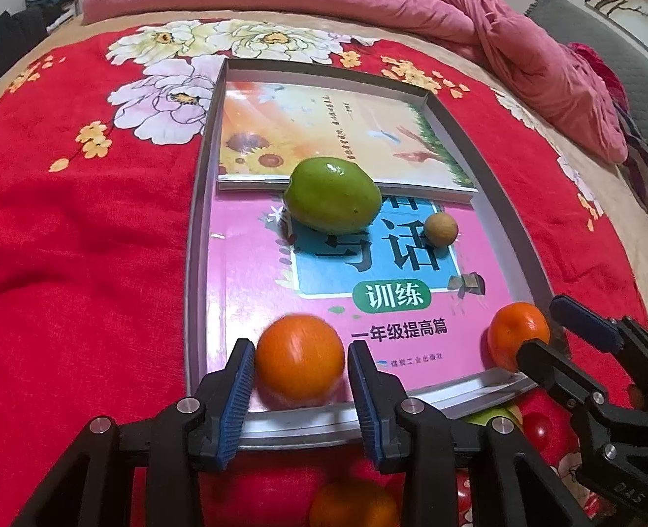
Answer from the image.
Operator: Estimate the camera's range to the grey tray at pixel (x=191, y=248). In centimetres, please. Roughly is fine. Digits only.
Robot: 13
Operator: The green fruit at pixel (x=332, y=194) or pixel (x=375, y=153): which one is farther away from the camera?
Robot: pixel (x=375, y=153)
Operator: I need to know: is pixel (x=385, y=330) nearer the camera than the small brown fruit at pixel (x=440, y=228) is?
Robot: Yep.
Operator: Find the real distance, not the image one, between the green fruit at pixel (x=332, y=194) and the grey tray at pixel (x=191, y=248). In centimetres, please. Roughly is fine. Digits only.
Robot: 7
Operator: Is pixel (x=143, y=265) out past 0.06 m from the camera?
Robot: Yep.
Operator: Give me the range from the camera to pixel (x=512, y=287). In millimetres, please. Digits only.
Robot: 201
